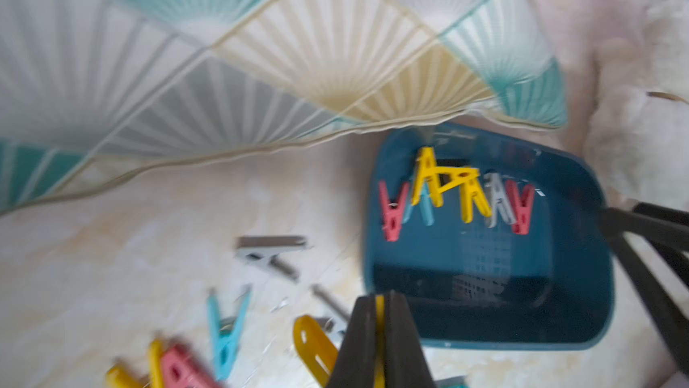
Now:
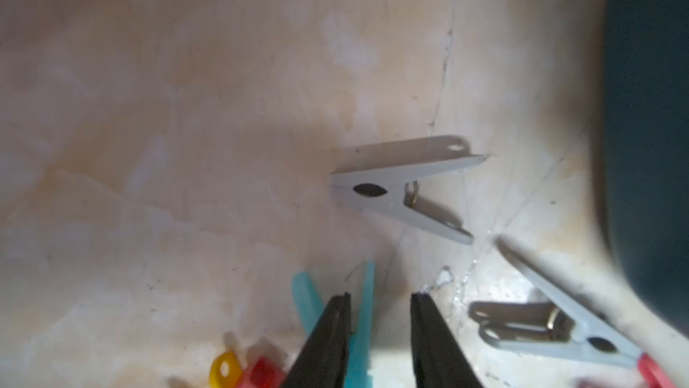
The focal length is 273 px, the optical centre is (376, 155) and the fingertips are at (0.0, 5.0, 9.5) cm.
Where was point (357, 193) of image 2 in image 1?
[248, 258]
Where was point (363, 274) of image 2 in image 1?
[244, 299]
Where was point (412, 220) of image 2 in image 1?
[272, 273]
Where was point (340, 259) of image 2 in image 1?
[232, 291]
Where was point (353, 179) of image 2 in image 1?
[248, 251]
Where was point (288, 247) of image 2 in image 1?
[208, 282]
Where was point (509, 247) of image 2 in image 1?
[318, 289]
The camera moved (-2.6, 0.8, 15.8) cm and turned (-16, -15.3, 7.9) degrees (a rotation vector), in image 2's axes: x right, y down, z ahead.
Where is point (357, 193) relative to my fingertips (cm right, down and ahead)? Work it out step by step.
Same point in image 1: (248, 258)
Lens distortion: small, but non-square pixels can throw off triangulation
Depth by eye ≈ 9.6 cm
Right of the camera = (x - centre x) · depth / focal length = (357 - 376) · 9.6 / 273 = -0.7 cm
Down from the camera = (y - centre y) · depth / focal length = (193 - 155) · 9.6 / 273 = 1.3 cm
Offset = (right, down, depth) - fingertips = (-0.7, 1.3, 9.6) - (0.0, 5.0, 9.5) = (-0.7, -3.7, 0.1) cm
If I closed now, would that point be between the fingertips? no
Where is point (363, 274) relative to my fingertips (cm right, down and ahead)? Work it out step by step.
Same point in image 1: (244, 299)
Lens distortion: small, but non-square pixels can throw off triangulation
Depth by eye ≈ 10.7 cm
Right of the camera ≈ -0.5 cm
Down from the camera ≈ 4.4 cm
Offset = (right, down, depth) - fingertips = (-0.5, 4.4, 10.7) - (0.0, 5.0, 9.5) = (-0.5, -0.6, 1.2) cm
If I closed now, would that point be between the fingertips? maybe
